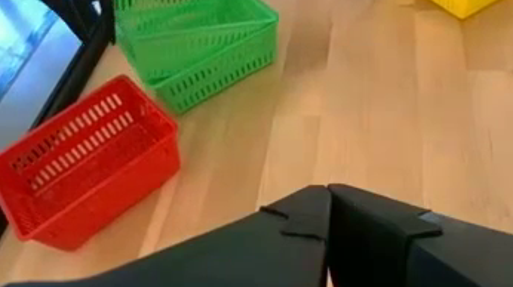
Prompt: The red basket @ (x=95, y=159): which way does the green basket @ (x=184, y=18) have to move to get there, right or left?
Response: Left

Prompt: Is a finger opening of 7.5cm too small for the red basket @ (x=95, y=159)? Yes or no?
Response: Yes

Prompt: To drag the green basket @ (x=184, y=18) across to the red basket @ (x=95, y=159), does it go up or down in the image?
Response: Down

